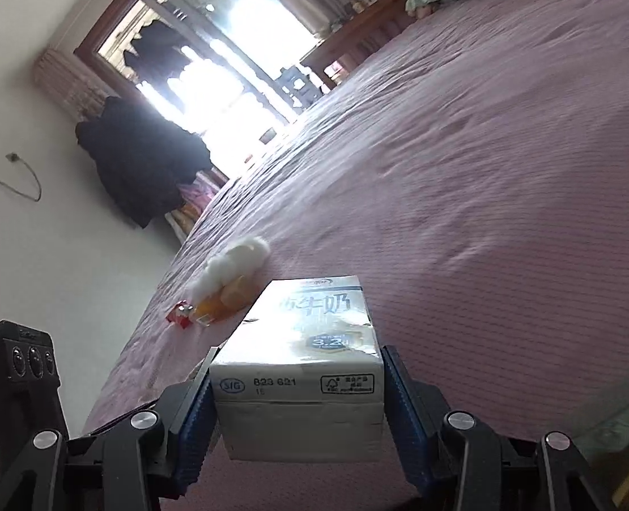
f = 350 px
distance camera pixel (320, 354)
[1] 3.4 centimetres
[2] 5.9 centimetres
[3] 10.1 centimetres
[3] 10.1 centimetres
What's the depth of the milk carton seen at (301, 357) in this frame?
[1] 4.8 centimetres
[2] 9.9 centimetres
[2] 9.9 centimetres
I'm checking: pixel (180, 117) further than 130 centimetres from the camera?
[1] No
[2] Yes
[2] Yes
